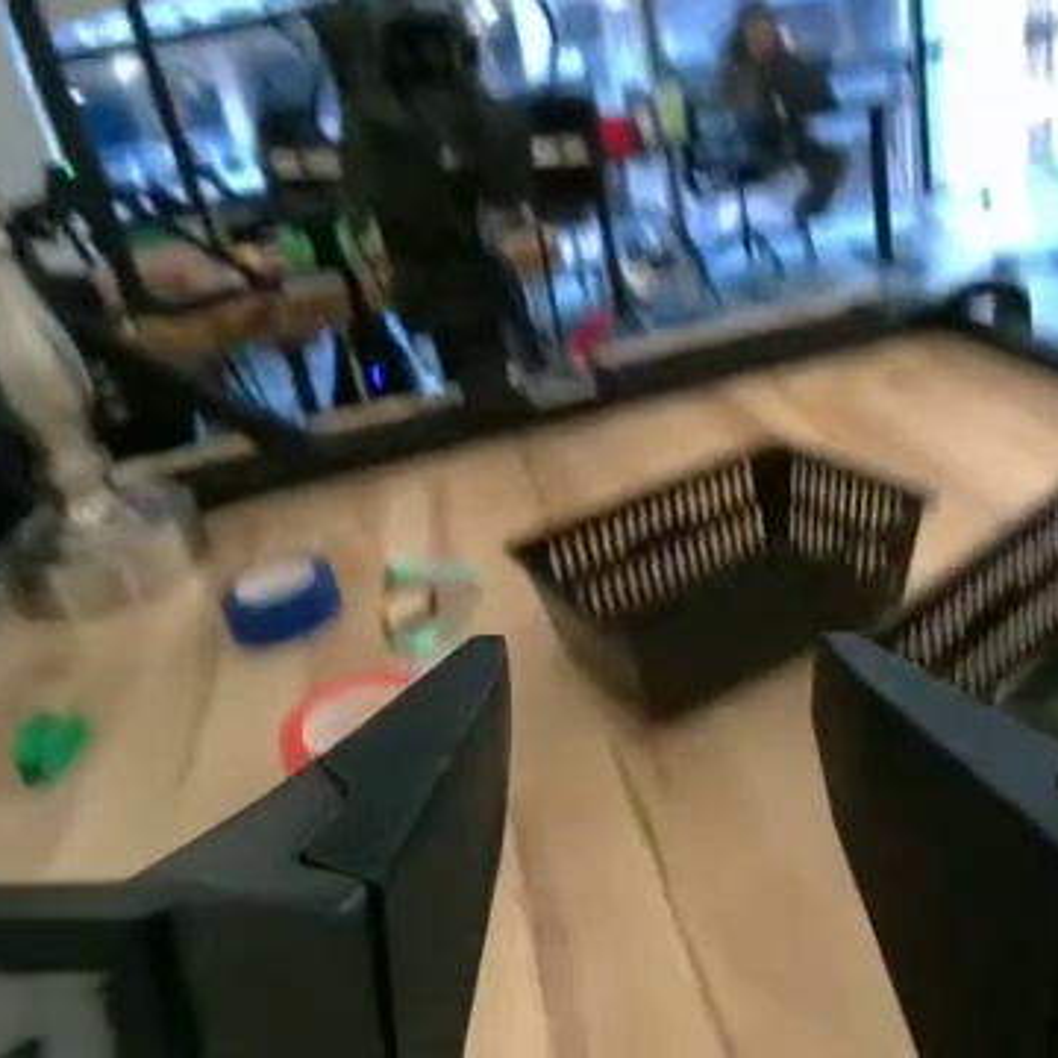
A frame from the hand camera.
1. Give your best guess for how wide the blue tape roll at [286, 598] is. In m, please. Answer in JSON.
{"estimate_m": 0.058}
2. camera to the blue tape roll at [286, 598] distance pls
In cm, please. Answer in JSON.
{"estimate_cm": 49.7}
